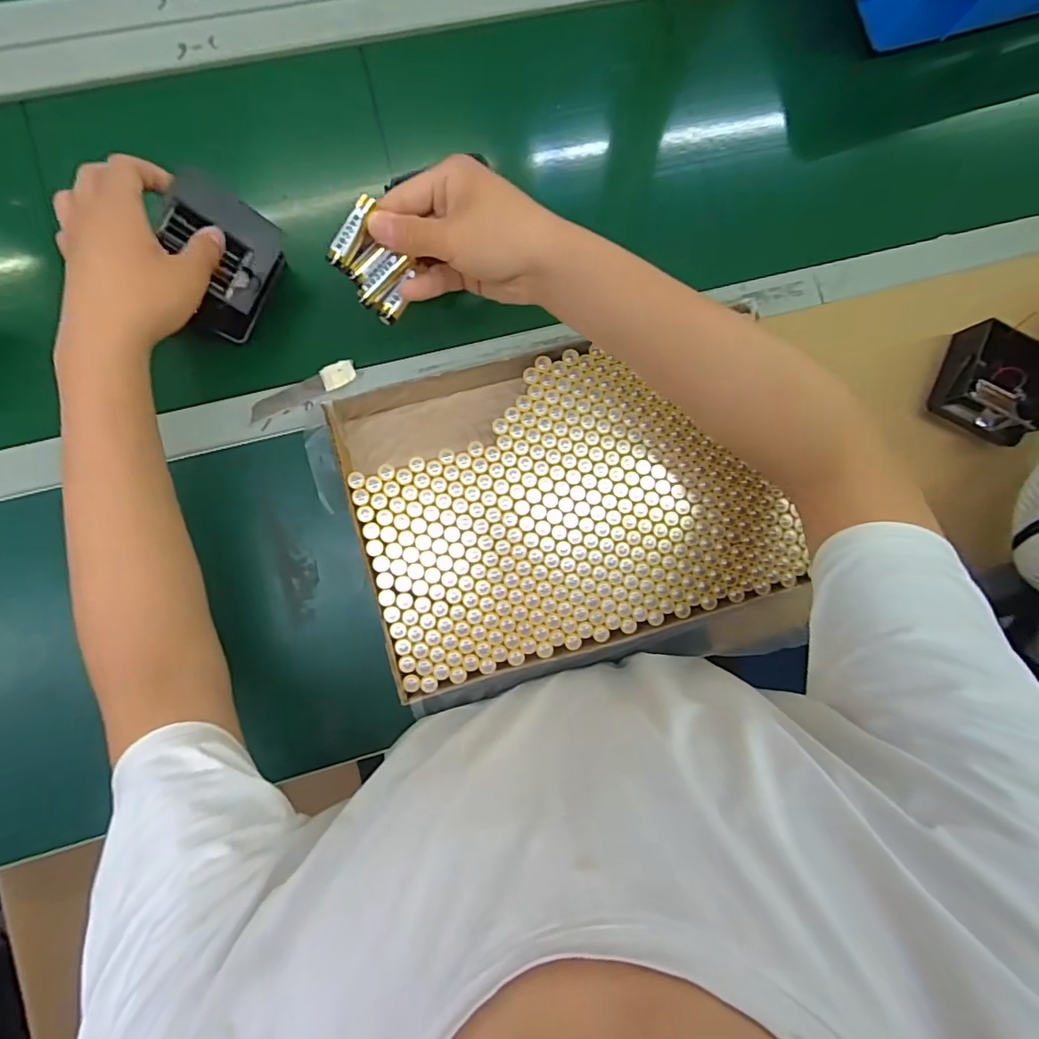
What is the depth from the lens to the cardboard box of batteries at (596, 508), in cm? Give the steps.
Edges: (382, 625), (795, 511)
Real size across the line of sight: about 37.6 cm
Size in pixels = sqrt((795 - 382)^2 + (625 - 511)^2) = 428 px
Focal length: about 520 px
Depth = focal length * real size / size in pixels = 520 * 37.6 / 428 = 45.7 cm
